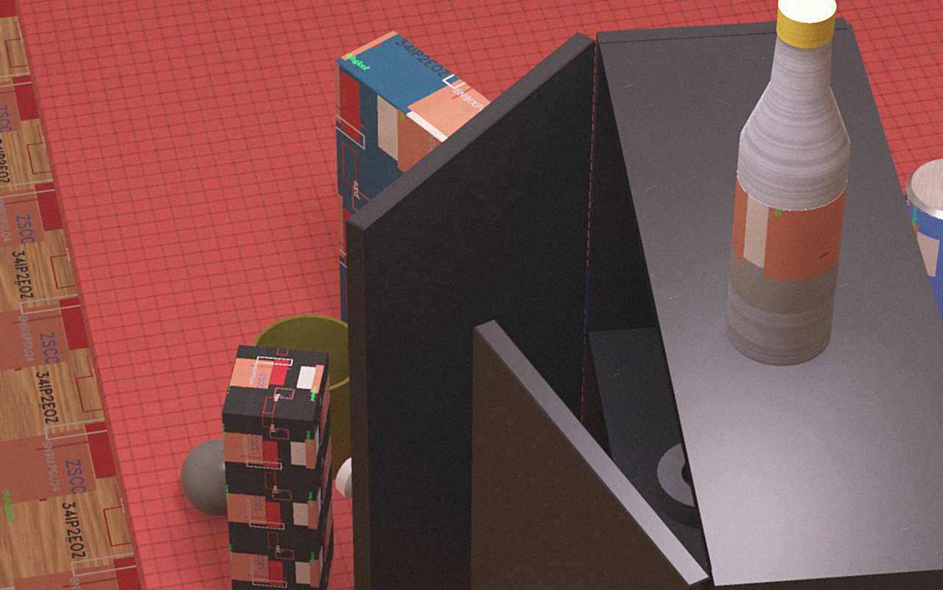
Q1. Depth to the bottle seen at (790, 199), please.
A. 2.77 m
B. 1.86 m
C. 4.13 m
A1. B

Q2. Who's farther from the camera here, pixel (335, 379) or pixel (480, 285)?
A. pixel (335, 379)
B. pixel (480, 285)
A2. A

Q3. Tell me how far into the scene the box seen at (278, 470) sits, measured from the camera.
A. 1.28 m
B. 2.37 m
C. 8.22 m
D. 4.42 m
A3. B

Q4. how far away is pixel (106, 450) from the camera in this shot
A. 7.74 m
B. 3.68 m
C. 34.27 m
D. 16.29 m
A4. B

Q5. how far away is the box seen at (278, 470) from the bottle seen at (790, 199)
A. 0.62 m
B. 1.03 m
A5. A

